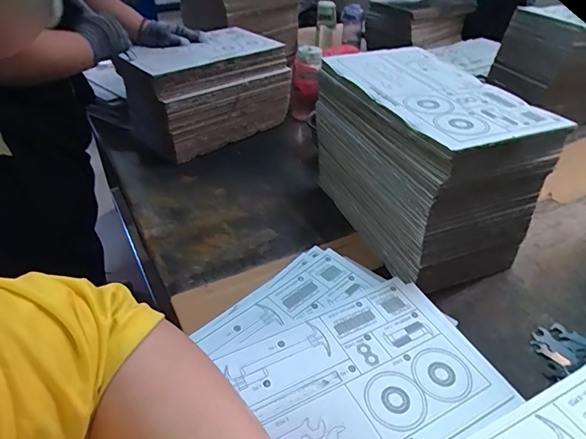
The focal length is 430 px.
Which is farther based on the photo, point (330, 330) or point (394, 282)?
point (394, 282)

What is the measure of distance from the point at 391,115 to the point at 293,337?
0.35 metres

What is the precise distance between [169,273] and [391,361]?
1.337 ft

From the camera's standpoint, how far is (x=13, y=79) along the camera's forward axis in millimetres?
714

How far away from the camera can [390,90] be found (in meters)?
0.70

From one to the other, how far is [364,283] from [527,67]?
102.5 centimetres

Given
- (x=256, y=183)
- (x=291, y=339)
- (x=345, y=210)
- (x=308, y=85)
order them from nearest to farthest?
(x=291, y=339)
(x=345, y=210)
(x=256, y=183)
(x=308, y=85)

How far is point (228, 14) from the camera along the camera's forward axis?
147.7 centimetres

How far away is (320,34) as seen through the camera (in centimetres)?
189.4

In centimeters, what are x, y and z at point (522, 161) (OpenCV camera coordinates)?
(33.4, -8.4, 62.0)

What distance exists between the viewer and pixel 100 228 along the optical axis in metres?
2.01

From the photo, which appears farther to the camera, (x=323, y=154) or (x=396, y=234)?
(x=323, y=154)

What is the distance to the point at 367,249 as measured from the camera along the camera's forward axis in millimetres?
876

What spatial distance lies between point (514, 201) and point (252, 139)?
0.76 metres

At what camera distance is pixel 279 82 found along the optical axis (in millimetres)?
1200

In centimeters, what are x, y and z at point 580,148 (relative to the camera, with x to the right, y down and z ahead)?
(82.6, -20.5, 122.4)

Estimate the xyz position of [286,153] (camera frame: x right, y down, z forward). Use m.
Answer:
(-0.017, -0.175, 1.134)

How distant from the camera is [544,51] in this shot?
48.62 inches

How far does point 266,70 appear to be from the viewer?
115.7 centimetres

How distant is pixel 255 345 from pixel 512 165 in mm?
443

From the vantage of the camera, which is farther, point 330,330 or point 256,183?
point 256,183

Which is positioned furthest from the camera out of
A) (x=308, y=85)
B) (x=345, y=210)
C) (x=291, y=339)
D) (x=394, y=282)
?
(x=308, y=85)

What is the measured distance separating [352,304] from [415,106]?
31.5 centimetres
